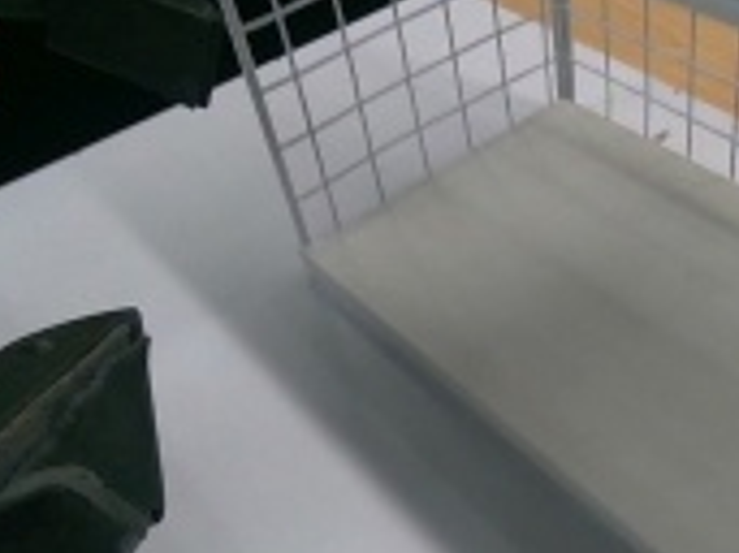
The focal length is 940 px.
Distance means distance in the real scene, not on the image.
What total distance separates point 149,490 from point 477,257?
29.7 centimetres

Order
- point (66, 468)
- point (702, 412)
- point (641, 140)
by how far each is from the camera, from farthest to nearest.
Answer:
point (641, 140) > point (702, 412) > point (66, 468)

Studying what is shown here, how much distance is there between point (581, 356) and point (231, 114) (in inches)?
10.60

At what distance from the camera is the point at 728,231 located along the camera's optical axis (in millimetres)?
357

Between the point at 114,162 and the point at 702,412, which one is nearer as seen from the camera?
the point at 702,412

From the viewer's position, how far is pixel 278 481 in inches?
13.28

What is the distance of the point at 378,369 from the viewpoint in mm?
366

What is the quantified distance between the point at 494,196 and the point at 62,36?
0.220 metres

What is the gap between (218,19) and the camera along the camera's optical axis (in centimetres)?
21.0

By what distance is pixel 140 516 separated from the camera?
3.38 inches

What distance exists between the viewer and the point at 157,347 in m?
0.400

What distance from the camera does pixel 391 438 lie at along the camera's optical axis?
13.37 inches

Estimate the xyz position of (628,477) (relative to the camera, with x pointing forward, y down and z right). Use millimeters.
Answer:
(286, 63, 82)

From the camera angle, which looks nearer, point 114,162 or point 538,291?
point 538,291

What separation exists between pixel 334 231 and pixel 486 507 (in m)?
0.149

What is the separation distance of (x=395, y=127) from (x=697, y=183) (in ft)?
0.534

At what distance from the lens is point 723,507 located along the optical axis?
0.271 meters

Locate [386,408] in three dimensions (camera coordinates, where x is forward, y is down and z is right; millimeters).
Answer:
(350, 49, 8)

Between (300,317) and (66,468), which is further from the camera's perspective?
(300,317)

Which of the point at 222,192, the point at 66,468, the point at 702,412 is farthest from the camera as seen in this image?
the point at 222,192

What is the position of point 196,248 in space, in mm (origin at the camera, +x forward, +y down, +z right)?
(444, -13, -76)

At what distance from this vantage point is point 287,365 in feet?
1.239

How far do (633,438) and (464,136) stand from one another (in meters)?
0.209
